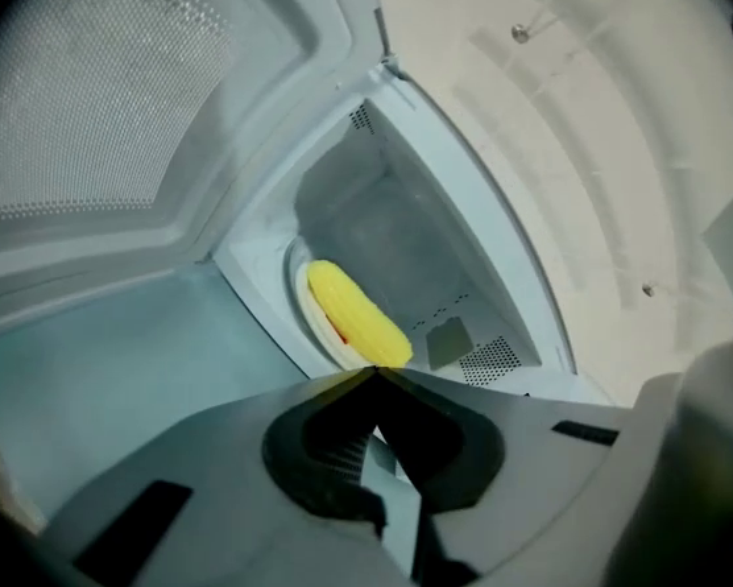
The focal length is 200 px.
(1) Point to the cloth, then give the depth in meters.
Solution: I can't spot any cloth.
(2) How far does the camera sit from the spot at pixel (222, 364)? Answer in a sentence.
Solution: The scene depth at the spot at pixel (222, 364) is 0.15 meters.
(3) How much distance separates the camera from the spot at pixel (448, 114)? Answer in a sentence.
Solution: The spot at pixel (448, 114) sits 0.10 meters from the camera.
